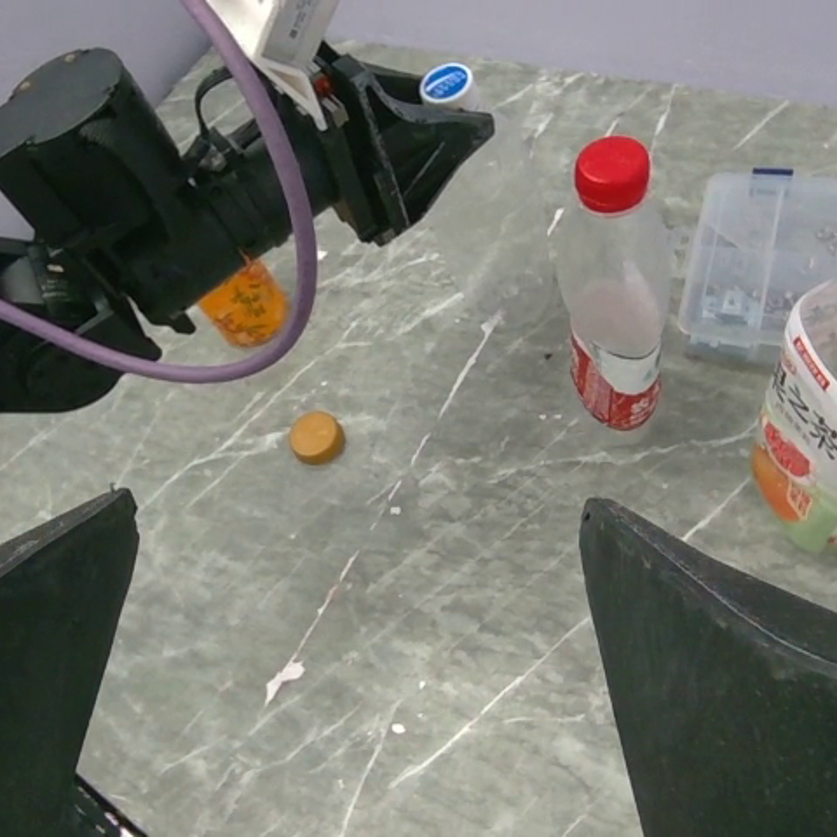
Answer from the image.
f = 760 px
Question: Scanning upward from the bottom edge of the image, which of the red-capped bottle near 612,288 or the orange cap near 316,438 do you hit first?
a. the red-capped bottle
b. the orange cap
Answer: b.

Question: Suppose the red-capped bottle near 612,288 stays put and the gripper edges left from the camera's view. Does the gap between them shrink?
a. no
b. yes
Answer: a.

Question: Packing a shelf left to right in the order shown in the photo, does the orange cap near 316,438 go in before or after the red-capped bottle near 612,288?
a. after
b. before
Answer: b.

